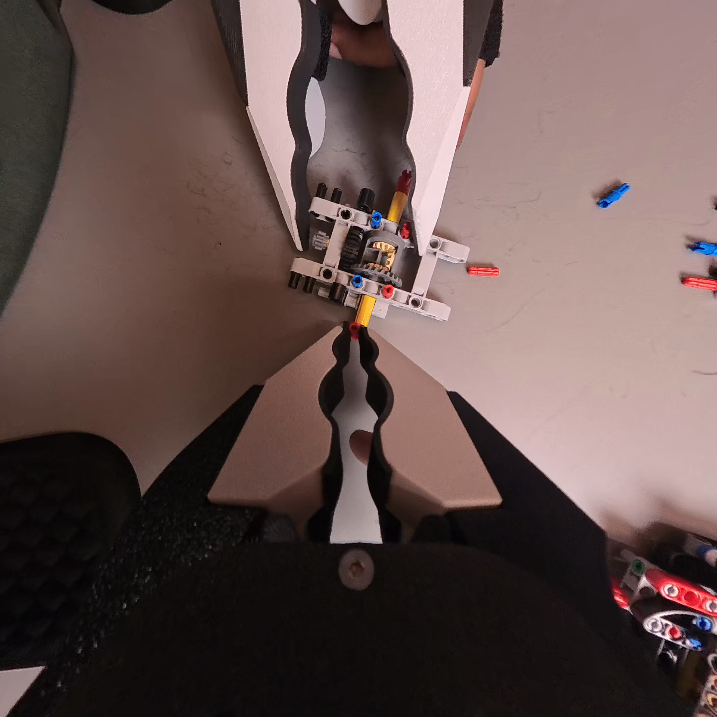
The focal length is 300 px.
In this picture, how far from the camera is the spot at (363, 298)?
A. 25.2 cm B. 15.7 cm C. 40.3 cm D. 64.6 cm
B

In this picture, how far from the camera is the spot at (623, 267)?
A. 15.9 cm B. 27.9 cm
A

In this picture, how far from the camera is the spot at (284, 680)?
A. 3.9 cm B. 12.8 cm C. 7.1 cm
A

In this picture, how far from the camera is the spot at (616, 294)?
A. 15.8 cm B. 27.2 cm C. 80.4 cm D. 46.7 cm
A

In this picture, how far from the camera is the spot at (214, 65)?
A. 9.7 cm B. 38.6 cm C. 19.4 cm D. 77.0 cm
C

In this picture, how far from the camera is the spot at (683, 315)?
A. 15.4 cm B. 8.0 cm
A

